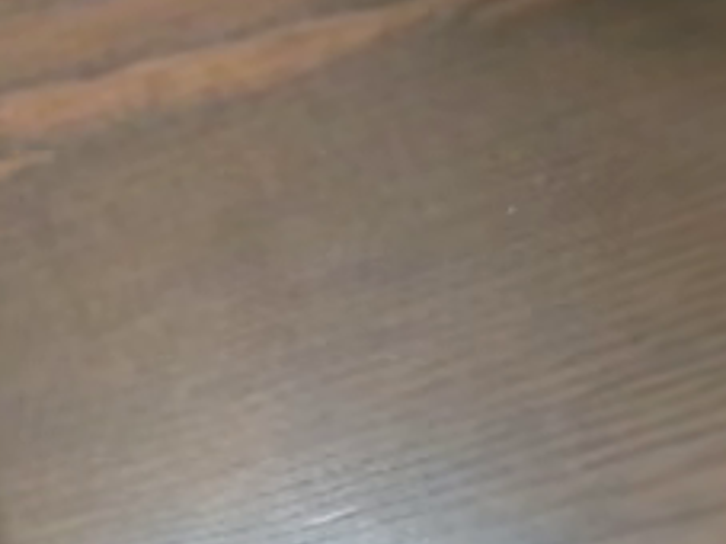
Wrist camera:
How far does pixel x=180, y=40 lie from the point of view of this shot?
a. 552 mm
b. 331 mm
b
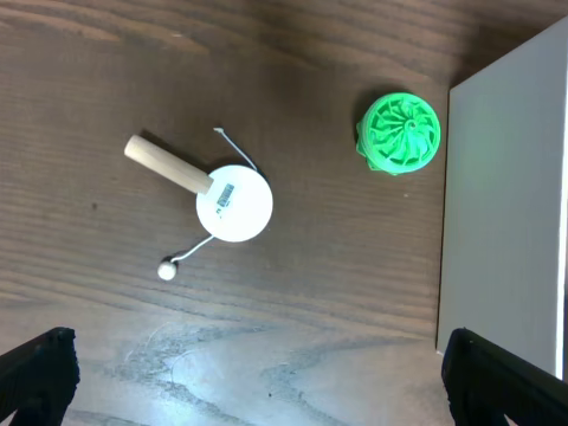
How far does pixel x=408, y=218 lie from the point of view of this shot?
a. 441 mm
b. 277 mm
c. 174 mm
b
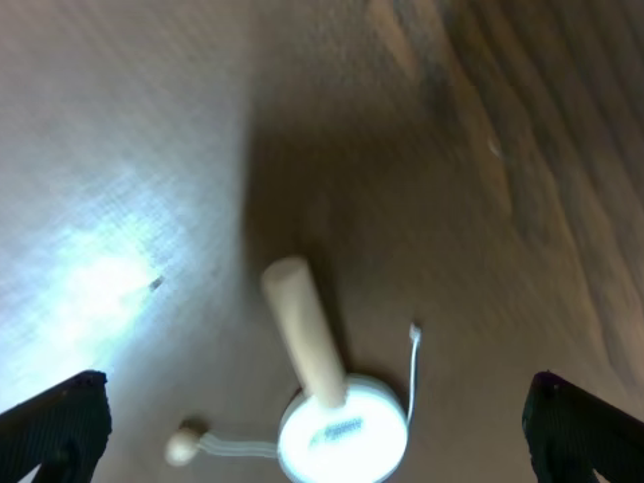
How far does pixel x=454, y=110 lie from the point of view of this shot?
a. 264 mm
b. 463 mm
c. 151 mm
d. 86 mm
c
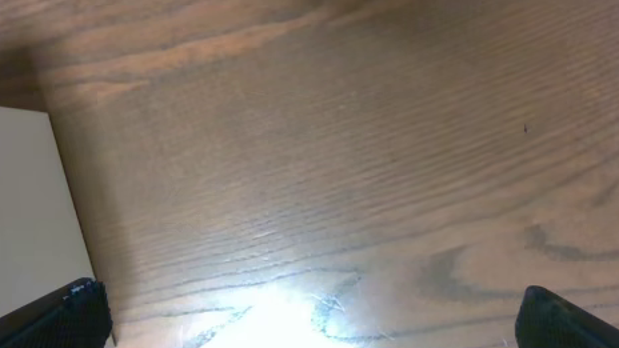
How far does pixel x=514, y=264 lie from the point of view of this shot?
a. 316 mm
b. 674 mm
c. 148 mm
a
